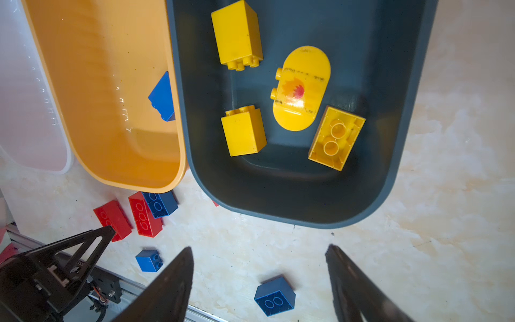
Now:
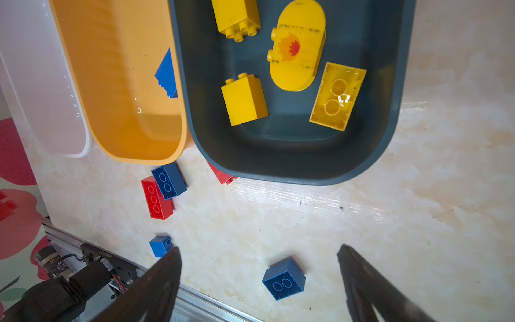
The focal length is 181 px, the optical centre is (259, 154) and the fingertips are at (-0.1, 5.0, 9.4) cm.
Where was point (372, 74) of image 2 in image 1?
[370, 122]
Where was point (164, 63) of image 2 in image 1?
[159, 86]
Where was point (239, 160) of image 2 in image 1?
[236, 191]
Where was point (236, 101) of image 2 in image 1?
[236, 134]
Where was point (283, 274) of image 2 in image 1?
[275, 294]
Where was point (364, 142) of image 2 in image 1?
[361, 184]
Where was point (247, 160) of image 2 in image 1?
[245, 190]
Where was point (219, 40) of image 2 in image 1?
[219, 68]
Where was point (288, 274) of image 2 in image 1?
[279, 294]
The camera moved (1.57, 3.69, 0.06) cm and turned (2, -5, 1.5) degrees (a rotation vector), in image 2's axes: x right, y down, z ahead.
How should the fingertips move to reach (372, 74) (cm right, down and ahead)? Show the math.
Same point in image 1: (370, 122)
Lens distortion: small
With the camera's turn undone = (370, 122) rotated by (-2, 5, -1.5) degrees = (391, 123)
Disparity in y = 123 - 74 = 49 px
Pixels from centre = 123 - 154 = -31 px
Depth = (focal length * move down - pixels from centre * move ahead) / disparity = (181 * 3.69 - (-31) * 0.06) / 49 = (667.89 - (-1.86)) / 49 = 669.75 / 49 = 13.7 cm
Right of the camera ≈ 8.6 cm
Down from the camera ≈ -5.7 cm
Offset = (right, down, depth) - fingertips = (8.6, -5.7, 13.7) - (-0.1, 5.0, 9.4) = (8.7, -10.7, 4.3) cm
If I closed now, would that point be between the fingertips? no
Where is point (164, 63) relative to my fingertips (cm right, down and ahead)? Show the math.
Same point in image 1: (159, 86)
Lens distortion: small
With the camera's turn undone = (159, 86) rotated by (-2, 5, -1.5) degrees = (178, 98)
Disparity in y = 98 - 63 = 35 px
Pixels from centre = 98 - 154 = -56 px
Depth = (focal length * move down - pixels from centre * move ahead) / disparity = (181 * 3.69 - (-56) * 0.06) / 35 = (667.89 - (-3.36)) / 35 = 671.25 / 35 = 19.2 cm
Right of the camera ≈ -10.2 cm
Down from the camera ≈ -9.1 cm
Offset = (right, down, depth) - fingertips = (-10.2, -9.1, 19.2) - (-0.1, 5.0, 9.4) = (-10.1, -14.1, 9.8) cm
If I closed now, would that point be between the fingertips? no
